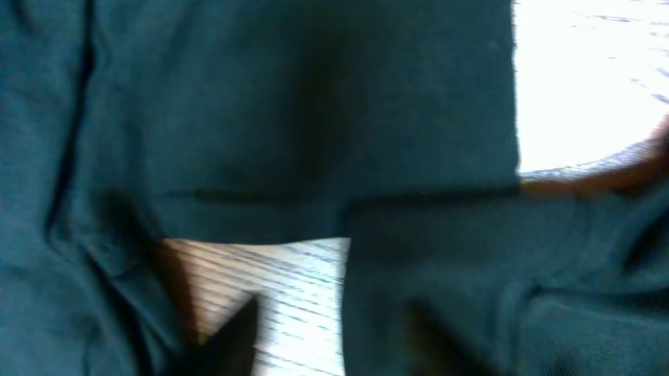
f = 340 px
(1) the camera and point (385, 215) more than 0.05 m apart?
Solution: Yes
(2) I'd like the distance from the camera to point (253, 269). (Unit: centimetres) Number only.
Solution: 13.2
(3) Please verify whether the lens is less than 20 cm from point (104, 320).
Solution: Yes
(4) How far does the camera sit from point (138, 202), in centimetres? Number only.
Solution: 12.1
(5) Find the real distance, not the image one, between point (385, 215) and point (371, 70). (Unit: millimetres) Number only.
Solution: 46
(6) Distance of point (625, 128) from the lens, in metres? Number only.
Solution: 0.100
